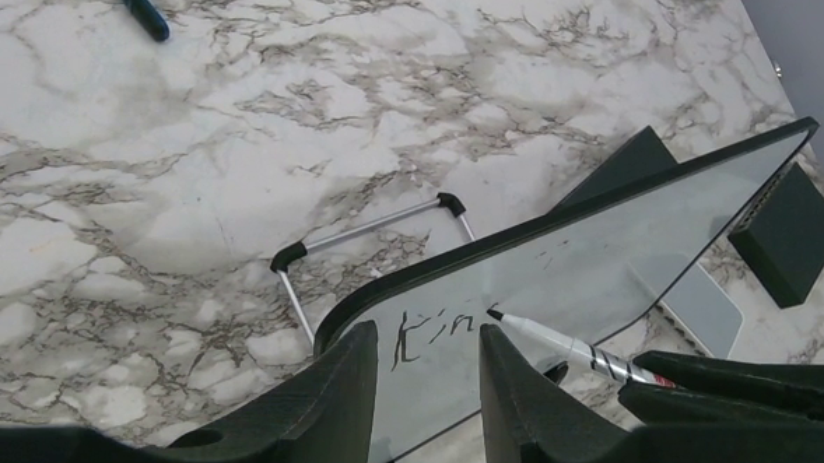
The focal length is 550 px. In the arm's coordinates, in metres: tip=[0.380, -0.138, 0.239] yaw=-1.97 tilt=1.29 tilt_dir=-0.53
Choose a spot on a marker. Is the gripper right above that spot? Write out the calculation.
Marker: at (574, 350)
Where the gripper would land: (285, 421)
Gap right in the picture ≈ 0.077 m
Gap up in the picture ≈ 0.012 m
Picture right, in the arm's axes = (cos(yaw), sin(yaw)) = (cos(-1.97), sin(-1.97)) = (-0.389, -0.921)
Picture up, in the arm's axes = (-sin(yaw), cos(yaw)) = (0.921, -0.389)
Move = gap right × picture right + gap up × picture up = 0.077 × (-0.389, -0.921) + 0.012 × (0.921, -0.389) = (-0.019, -0.076) m
Target = tip + move = (0.380, -0.138) + (-0.019, -0.076) = (0.361, -0.214) m
Distance to move = √((-0.019)² + (-0.076)²) = 0.078 m
Lined up (within 0.02 m)? 0.078 ≥ 0.02, so no
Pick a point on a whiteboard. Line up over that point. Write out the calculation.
Whiteboard: at (564, 270)
Where the gripper would land: (285, 421)
Gap right in the picture ≈ 0.085 m
Gap up in the picture ≈ 0.051 m
Picture right, in the arm's axes = (cos(yaw), sin(yaw)) = (cos(-1.97), sin(-1.97)) = (-0.389, -0.921)
Picture up, in the arm's axes = (-sin(yaw), cos(yaw)) = (0.921, -0.389)
Move = gap right × picture right + gap up × picture up = 0.085 × (-0.389, -0.921) + 0.051 × (0.921, -0.389) = (0.014, -0.098) m
Target = tip + move = (0.380, -0.138) + (0.014, -0.098) = (0.394, -0.236) m
Distance to move = √(0.014² + (-0.098)²) = 0.099 m
Lined up already (within 0.02 m)? 0.099 ≥ 0.02, so no
